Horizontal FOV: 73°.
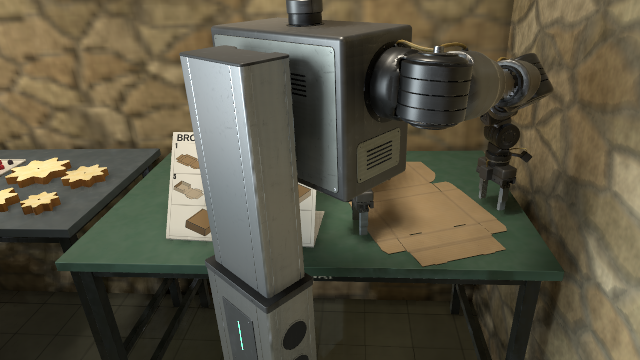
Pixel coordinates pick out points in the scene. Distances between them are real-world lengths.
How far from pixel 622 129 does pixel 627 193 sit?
0.419 feet

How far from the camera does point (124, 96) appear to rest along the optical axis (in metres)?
1.763

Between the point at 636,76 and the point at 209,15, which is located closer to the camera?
the point at 636,76

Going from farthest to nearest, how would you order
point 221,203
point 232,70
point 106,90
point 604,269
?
point 106,90 > point 604,269 > point 221,203 > point 232,70

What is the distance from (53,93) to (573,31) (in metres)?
1.860

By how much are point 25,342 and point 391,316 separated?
64.95 inches

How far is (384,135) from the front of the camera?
748mm

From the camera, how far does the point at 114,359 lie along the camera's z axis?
1330mm

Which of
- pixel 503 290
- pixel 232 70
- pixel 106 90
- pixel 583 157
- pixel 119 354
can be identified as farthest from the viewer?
pixel 106 90

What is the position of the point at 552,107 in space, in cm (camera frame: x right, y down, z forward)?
(63.1, -19.7, 117.9)

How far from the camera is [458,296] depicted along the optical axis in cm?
194.4

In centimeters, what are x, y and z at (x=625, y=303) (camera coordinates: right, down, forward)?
(60.0, 24.3, 85.4)

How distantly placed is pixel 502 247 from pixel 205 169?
2.528 ft

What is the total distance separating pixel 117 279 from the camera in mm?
2187

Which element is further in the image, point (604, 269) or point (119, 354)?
point (119, 354)

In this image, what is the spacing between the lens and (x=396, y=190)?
1.424m

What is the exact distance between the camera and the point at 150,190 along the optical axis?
1.508m

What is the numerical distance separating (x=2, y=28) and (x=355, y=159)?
1708 millimetres

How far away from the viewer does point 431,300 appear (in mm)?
2076

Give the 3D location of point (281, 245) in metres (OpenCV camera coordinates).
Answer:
(-0.069, 0.117, 0.774)

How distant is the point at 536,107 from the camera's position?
1.286 meters

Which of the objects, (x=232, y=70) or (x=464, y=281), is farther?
(x=464, y=281)

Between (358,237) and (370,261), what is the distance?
0.113 meters
